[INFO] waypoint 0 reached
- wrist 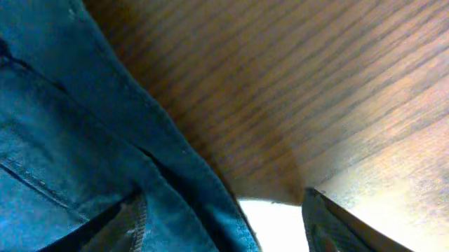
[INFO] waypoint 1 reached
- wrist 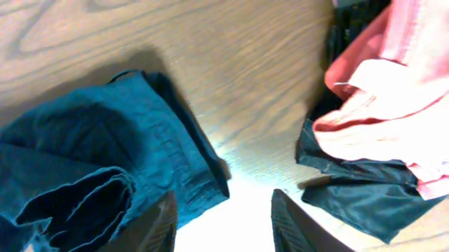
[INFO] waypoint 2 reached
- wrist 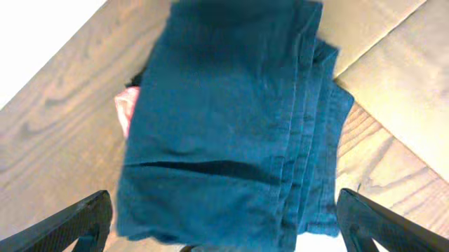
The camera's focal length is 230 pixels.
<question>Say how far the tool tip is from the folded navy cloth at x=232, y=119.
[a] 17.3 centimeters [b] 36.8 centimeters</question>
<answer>[a]</answer>
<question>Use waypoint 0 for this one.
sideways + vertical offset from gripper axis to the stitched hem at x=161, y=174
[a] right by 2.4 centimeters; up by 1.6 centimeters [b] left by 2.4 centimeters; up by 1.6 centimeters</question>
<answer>[b]</answer>
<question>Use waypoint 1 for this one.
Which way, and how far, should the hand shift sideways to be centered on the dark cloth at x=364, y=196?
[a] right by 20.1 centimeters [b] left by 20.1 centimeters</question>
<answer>[a]</answer>
